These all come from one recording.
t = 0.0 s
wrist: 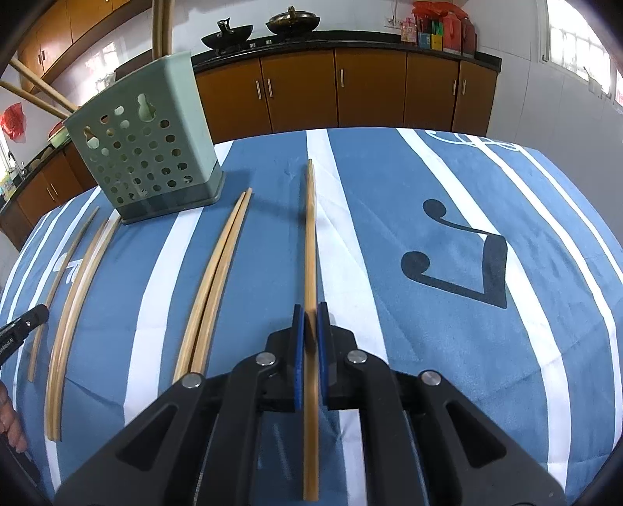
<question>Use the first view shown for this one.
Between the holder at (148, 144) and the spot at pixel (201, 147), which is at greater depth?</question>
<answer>Probably the spot at pixel (201, 147).</answer>
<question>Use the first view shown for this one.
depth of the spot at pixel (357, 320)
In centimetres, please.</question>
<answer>Somewhere near 12.7 centimeters.</answer>
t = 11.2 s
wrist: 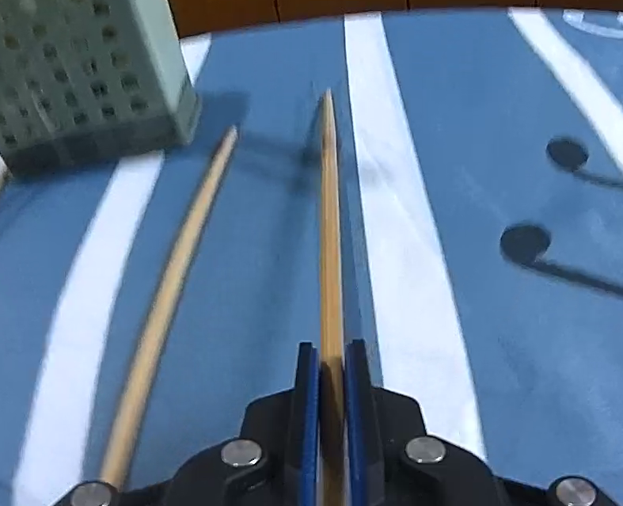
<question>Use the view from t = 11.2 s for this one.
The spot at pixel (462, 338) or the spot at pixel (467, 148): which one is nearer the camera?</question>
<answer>the spot at pixel (462, 338)</answer>
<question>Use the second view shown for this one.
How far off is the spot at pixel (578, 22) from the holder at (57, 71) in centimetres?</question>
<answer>They're about 36.7 centimeters apart.</answer>
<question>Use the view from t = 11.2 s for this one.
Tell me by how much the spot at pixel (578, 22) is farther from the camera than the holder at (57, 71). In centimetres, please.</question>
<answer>9.8 centimeters, approximately.</answer>
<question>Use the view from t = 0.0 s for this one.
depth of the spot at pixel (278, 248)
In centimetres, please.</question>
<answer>The depth is 16.6 centimeters.</answer>
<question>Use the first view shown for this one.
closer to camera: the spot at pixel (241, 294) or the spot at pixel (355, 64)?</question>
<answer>The spot at pixel (241, 294), it seems.</answer>
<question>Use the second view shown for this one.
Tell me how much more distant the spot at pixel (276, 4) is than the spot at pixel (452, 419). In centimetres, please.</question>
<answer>The spot at pixel (276, 4) is farther by 110.9 centimeters.</answer>
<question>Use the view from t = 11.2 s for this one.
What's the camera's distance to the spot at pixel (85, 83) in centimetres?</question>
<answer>22.1 centimeters from the camera.</answer>
